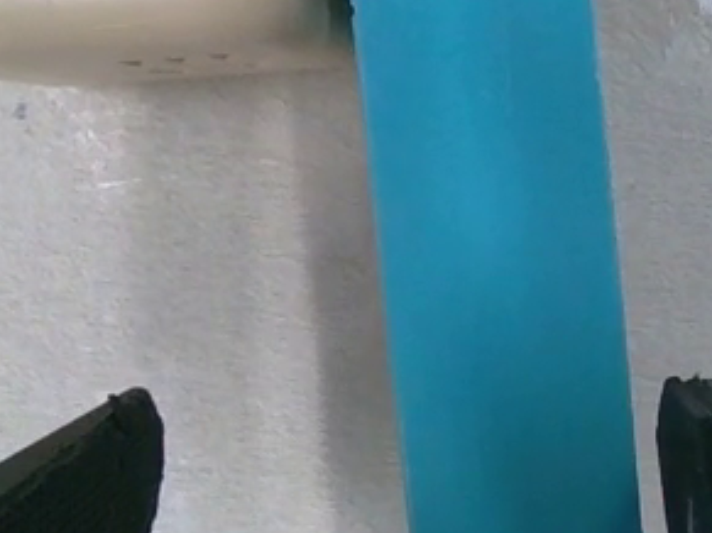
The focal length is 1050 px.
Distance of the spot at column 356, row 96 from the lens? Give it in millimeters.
Maybe 183 mm.
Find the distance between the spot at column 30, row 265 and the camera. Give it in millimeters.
Its depth is about 196 mm.
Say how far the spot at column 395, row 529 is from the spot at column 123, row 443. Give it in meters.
It's about 0.073 m.
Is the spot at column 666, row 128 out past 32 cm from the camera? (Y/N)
N
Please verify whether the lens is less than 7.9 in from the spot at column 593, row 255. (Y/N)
Y
